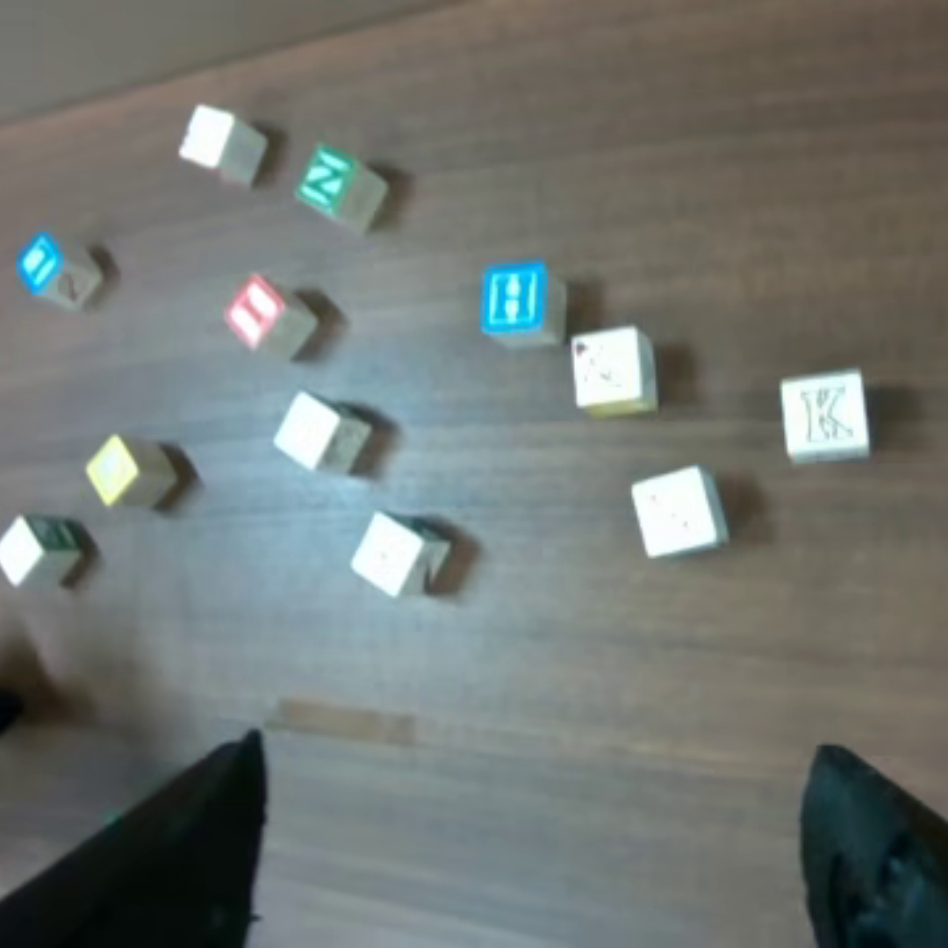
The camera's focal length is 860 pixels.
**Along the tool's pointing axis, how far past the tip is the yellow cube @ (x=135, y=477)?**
roughly 348 mm

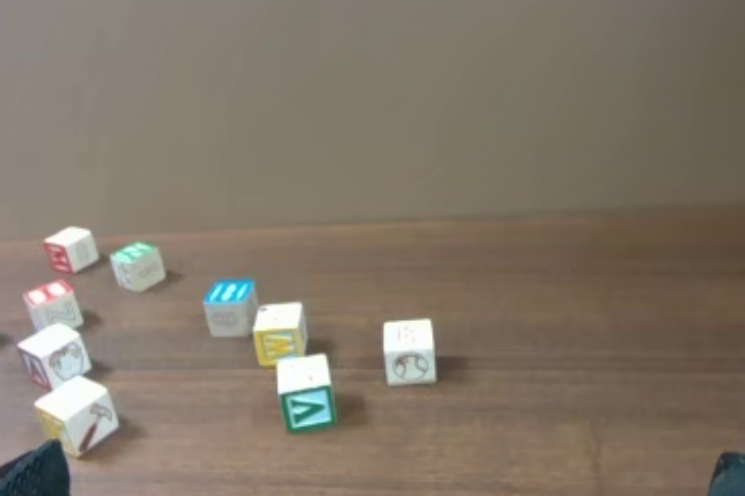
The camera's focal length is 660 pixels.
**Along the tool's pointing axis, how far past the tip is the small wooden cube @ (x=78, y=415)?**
roughly 221 mm

